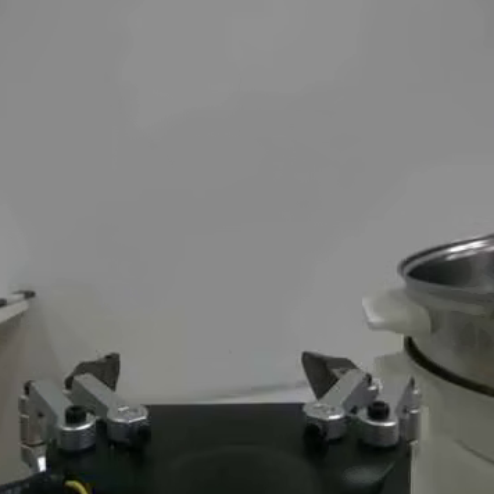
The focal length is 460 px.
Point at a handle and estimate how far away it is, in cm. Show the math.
Pixel: (396, 314)
Edges: (364, 312), (426, 312)
Size in pixels = 426 - 364 = 62 px
Real size ≈ 4.8 cm
Depth = focal length * real size / size in pixels = 460 * 4.8 / 62 = 35.6 cm
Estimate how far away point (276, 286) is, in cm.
70.9
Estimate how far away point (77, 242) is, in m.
0.730
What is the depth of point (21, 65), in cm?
70.5
